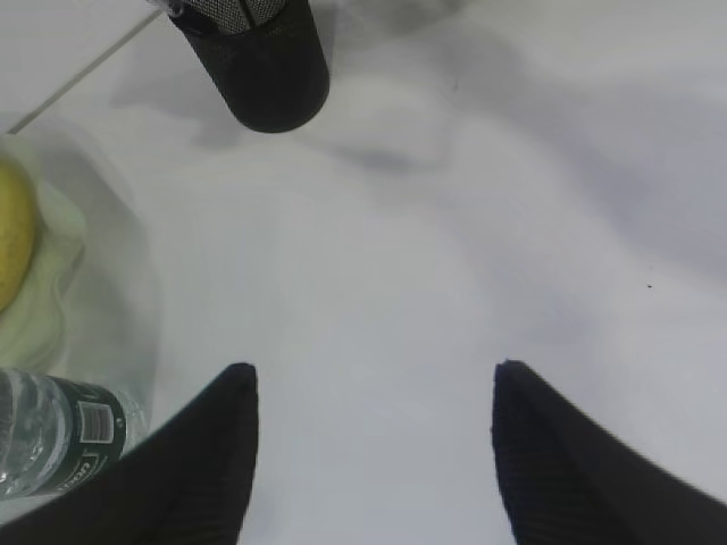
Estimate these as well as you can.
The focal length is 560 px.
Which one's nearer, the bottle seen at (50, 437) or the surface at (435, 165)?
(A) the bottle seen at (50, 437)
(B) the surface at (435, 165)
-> A
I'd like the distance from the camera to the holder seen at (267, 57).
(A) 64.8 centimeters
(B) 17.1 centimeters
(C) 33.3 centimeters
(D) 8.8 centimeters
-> C
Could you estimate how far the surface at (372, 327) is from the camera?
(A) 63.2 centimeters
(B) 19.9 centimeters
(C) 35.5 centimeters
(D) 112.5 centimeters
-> C
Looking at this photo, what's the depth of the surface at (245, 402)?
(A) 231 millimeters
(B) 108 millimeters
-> B
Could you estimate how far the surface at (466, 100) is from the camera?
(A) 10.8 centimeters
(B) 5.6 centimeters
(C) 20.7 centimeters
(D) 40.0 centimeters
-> D
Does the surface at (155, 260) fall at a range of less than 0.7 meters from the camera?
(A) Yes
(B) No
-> A
